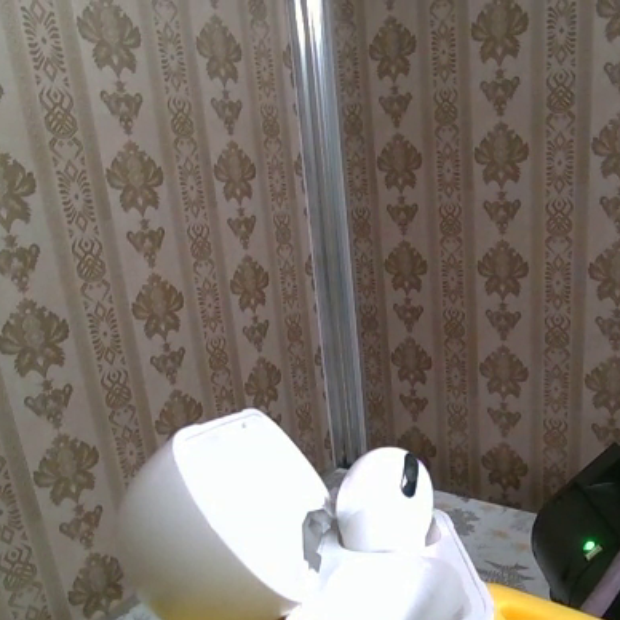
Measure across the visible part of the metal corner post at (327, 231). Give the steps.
Actual span ≈ 5.5 cm
Edges: (310, 233), (349, 230)
Span in pixels = √((349 - 310)² + (233 - 230)²) = 39 px
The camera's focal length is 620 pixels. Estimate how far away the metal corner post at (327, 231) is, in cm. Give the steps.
Distance = focal length × actual span / span in pixels = 620 × 5.5 / 39 = 87.4 cm
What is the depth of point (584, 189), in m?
0.692
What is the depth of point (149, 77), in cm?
64.4
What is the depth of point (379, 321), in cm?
90.3
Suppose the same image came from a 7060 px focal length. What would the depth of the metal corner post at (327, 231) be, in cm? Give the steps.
Distance = focal length × actual span / span in pixels = 7060 × 5.5 / 39 = 995.6 cm
